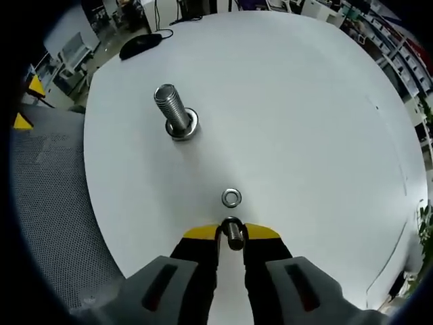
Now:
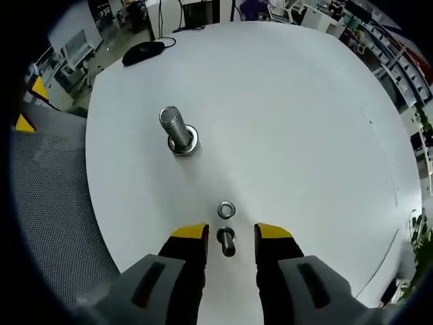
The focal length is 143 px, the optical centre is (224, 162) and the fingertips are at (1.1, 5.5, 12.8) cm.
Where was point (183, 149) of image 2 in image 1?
[182, 133]
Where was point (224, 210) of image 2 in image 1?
[229, 198]
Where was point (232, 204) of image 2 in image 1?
[237, 191]
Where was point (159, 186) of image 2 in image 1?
[158, 175]
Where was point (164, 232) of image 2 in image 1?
[166, 226]
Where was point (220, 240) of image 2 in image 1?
[225, 232]
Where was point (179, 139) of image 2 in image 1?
[177, 120]
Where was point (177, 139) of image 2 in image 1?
[175, 120]
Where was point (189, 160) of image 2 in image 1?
[189, 145]
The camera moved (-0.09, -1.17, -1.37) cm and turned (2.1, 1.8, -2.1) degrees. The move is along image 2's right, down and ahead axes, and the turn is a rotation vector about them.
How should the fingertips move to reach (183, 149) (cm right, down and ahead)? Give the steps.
Match in image 1: (182, 133)
Lens distortion: too large to triangulate
Depth by eye ≈ 15.3 cm
Right of the camera = (x - centre x) × depth / focal length = (183 - 224) × 15.3 / 143 = -4.4 cm
Down from the camera = (y - centre y) × depth / focal length = (149 - 162) × 15.3 / 143 = -1.4 cm
From the fingertips = (right, down, depth) - fingertips = (-4.4, -1.4, 15.3) - (1.1, 5.5, 12.8) = (-5.5, -6.9, 2.5) cm
Would the fingertips close on that exact spot? no
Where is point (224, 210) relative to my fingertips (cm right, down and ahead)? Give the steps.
Match in image 1: (229, 198)
Lens distortion: small
With the camera's turn undone = (229, 198) rotated by (-2.1, -1.8, 2.1) degrees = (223, 204)
Disparity in y = 204 - 210 = -6 px, too small to triangulate
Depth by eye ≈ 15.2 cm
Right of the camera ≈ -0.1 cm
Down from the camera ≈ 5.3 cm
From the fingertips = (right, down, depth) - fingertips = (-0.1, 5.3, 15.2) - (1.1, 5.5, 12.8) = (-1.2, -0.2, 2.4) cm
Would the fingertips close on that exact spot? no
